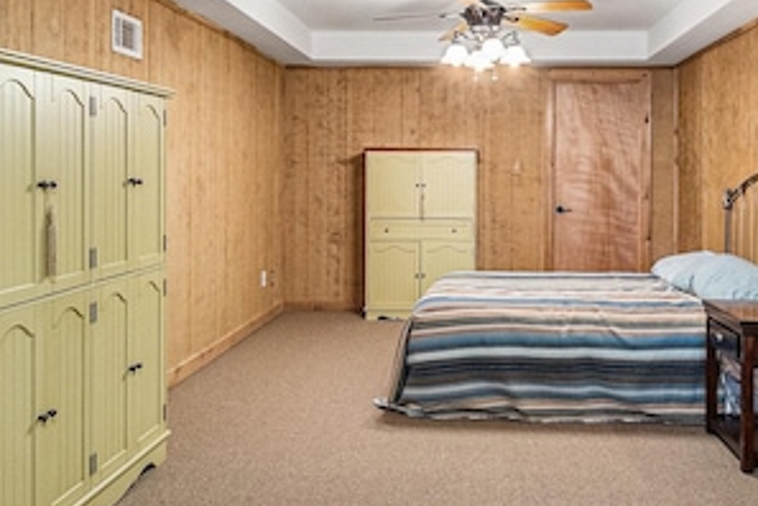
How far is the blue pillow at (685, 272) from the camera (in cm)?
481.2
